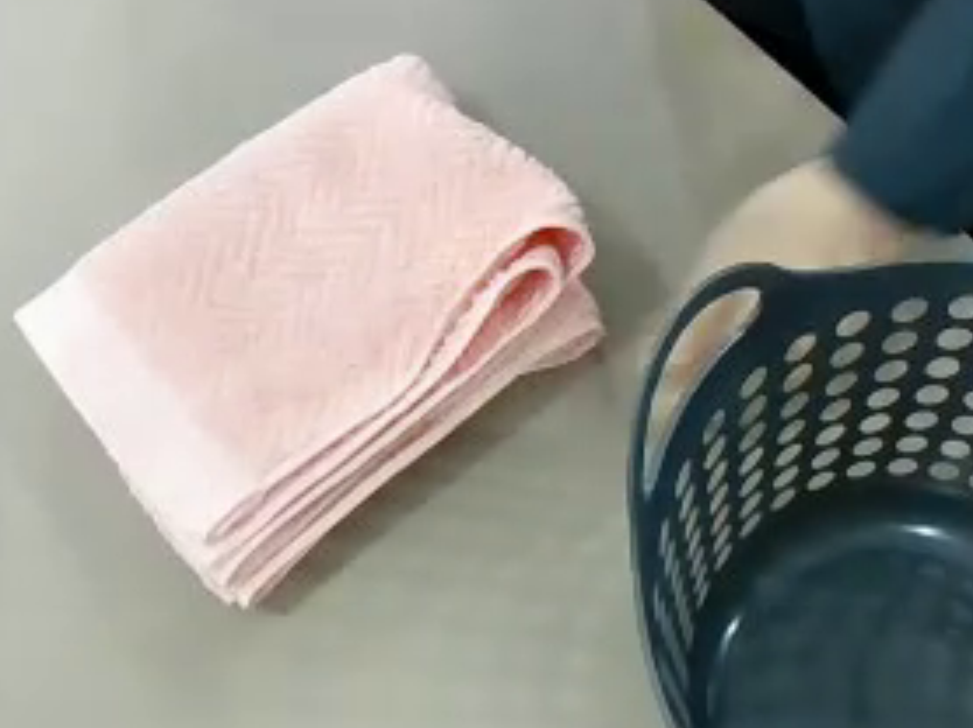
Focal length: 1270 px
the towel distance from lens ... 596 mm.
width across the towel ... 247 mm.
